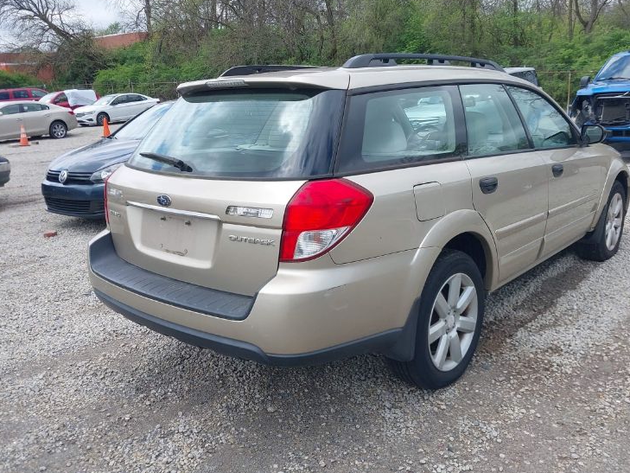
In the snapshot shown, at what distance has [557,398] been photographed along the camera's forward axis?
10.7 feet

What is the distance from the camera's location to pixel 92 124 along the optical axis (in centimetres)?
2543

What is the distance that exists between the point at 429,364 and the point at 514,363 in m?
0.77

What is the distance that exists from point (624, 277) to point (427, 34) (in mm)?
23474

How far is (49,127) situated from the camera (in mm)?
20343

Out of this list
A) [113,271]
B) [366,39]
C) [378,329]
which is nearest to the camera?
[378,329]

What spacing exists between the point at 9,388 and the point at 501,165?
3.28 meters

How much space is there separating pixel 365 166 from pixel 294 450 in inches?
56.2

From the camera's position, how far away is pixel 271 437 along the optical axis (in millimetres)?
3016

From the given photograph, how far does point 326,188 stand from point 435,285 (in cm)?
86

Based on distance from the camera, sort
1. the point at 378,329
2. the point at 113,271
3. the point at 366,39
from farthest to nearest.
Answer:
1. the point at 366,39
2. the point at 113,271
3. the point at 378,329

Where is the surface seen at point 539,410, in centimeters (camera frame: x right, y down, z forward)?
(119, 92, 314)

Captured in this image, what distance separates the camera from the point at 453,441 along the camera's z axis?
115 inches

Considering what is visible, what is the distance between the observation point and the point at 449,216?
10.3 feet

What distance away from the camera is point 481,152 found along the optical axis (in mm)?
3593

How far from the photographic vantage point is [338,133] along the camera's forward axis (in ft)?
9.35

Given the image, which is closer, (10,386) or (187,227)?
(187,227)

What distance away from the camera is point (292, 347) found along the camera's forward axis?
2.67 m

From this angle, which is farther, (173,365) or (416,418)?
(173,365)

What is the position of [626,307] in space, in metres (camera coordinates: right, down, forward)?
(2.33, 0.53, 4.42)

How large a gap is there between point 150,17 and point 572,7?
77.3ft

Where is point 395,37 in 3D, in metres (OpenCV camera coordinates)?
(3.66, -9.05, 26.91)
